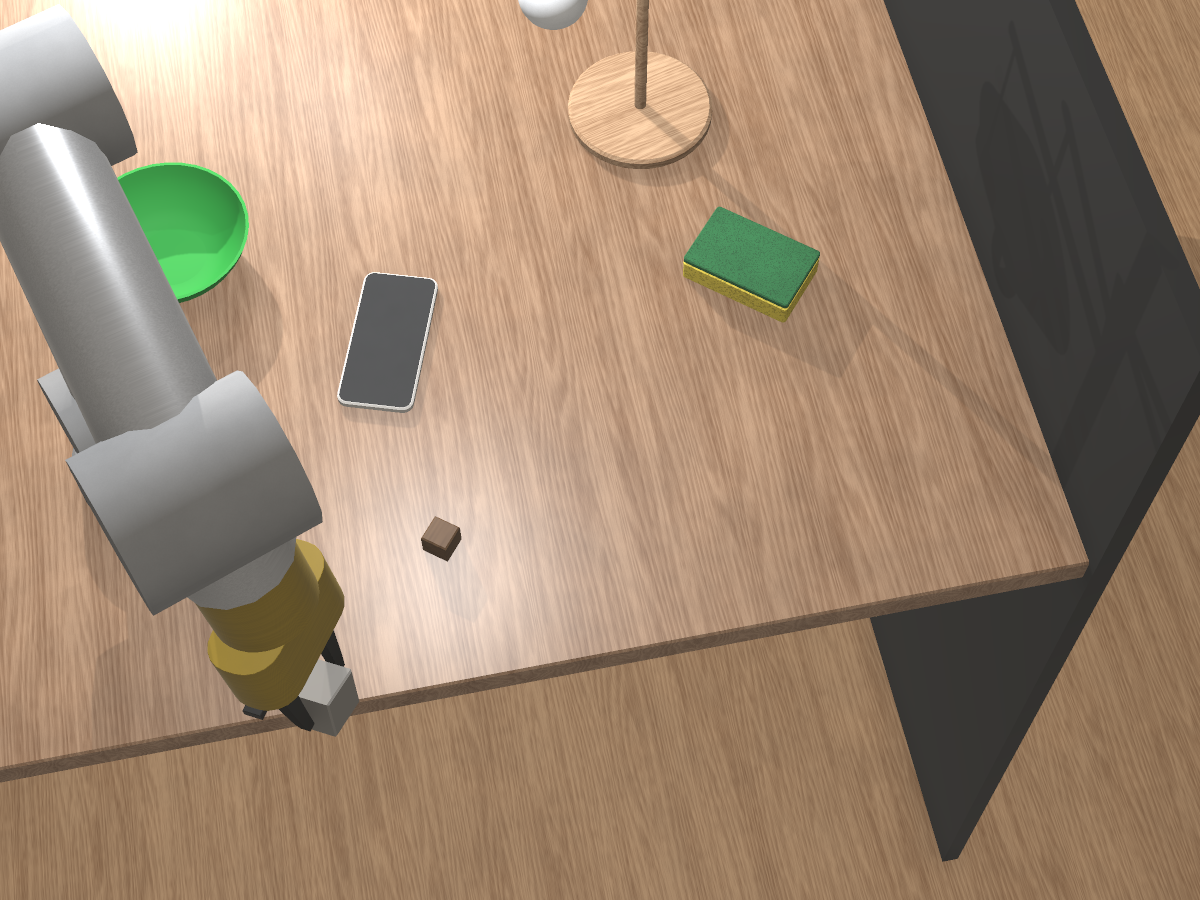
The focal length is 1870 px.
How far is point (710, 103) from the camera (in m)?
1.850
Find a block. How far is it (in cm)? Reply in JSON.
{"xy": [441, 538], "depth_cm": 160.3}
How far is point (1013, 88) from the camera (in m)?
1.596
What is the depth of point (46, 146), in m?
1.124
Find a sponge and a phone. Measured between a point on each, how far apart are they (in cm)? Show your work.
Sponge: at (751, 264), depth ≈ 173.4 cm
Phone: at (388, 342), depth ≈ 172.0 cm
Gap across the image ≈ 34.2 cm
Depth gap = 173.4 − 172.0 = 1.4 cm
Straight-line distance = √(gap across the image² + depth gap²) = √(34.2² + 1.4²) = 34.2 cm
